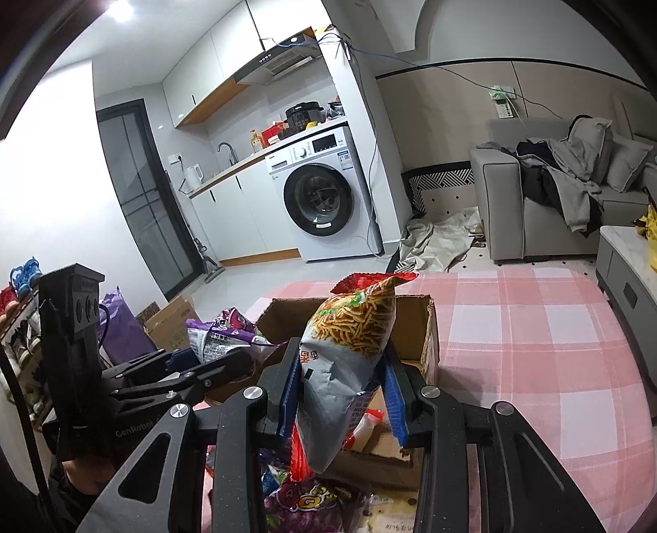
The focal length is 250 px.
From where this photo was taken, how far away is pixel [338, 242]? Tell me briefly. Roughly 1.96 m from the viewpoint.
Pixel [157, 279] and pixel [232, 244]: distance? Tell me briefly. roughly 0.96 m
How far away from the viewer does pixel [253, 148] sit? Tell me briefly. 2.20 m from the camera.
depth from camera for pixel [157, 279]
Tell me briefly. The camera is 2.19 m from pixel [157, 279].
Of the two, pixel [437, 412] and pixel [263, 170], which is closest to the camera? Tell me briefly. That's pixel [437, 412].
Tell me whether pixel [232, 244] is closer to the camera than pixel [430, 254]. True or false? false
